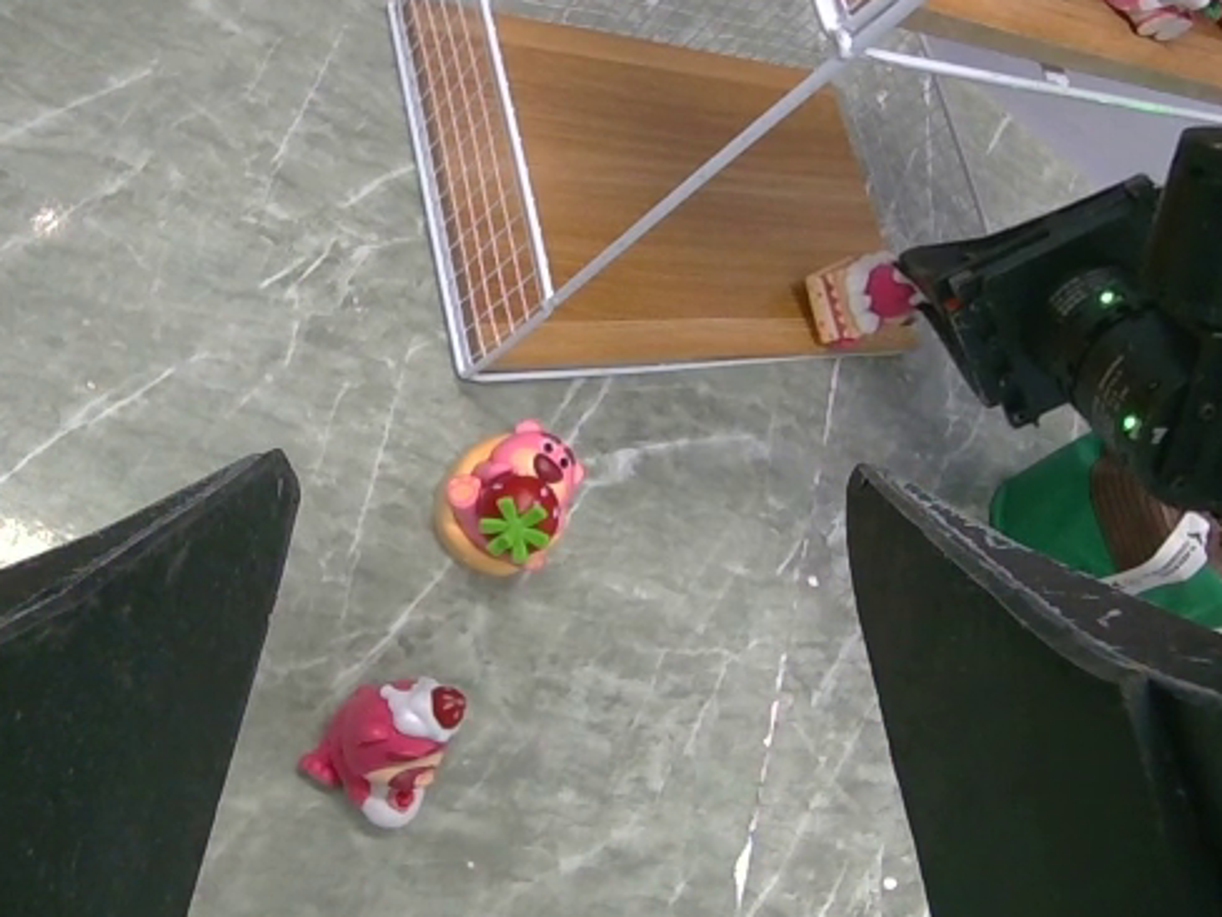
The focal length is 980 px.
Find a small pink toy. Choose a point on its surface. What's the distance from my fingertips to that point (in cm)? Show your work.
Where the fingertips would meet: at (566, 481), depth: about 14.9 cm
Small pink toy: at (389, 735), depth: about 31.0 cm
Forward = object depth - fingertip depth = 31.0 - 14.9 = 16.1 cm
Right of the fingertips: about -6.3 cm
Down from the fingertips: about 10.0 cm
Distance = sqrt(forward^2 + right^2 + down^2) = sqrt(16.1^2 + (-6.3)^2 + 10.0^2) = 20.0 cm
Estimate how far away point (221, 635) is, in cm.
12.3
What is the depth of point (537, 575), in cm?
41.6
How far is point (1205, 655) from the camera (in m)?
0.076
